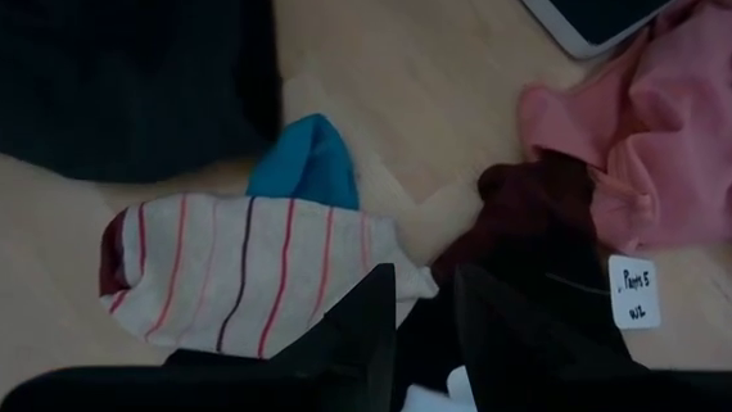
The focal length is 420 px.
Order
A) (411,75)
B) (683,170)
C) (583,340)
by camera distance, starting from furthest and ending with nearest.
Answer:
(411,75), (683,170), (583,340)

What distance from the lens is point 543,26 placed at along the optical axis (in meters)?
0.24

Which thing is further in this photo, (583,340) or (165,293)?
(165,293)

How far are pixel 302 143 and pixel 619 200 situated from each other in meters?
0.16

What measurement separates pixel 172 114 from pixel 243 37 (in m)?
0.06

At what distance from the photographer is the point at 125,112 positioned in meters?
0.23

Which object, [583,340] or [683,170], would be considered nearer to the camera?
[583,340]

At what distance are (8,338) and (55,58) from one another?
14.8 cm

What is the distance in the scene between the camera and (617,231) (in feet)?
0.64

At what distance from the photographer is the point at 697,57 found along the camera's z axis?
0.683ft

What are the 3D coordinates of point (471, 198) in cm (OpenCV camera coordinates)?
(5.9, -0.4, 22.8)

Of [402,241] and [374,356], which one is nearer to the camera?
[374,356]

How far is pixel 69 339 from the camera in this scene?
21.5cm

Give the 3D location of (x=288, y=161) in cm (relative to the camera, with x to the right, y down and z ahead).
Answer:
(-3.9, -2.3, 21.2)

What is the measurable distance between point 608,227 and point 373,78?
0.482ft

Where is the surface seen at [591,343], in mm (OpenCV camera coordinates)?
(35, 21, 63)

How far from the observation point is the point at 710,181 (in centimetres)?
19.9

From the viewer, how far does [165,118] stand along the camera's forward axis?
0.23 m

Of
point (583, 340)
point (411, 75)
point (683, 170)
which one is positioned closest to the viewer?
point (583, 340)

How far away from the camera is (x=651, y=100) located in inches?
8.00

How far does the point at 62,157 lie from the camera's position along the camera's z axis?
0.744 feet

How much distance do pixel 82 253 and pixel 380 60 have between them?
0.625 ft

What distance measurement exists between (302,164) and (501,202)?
0.336 ft
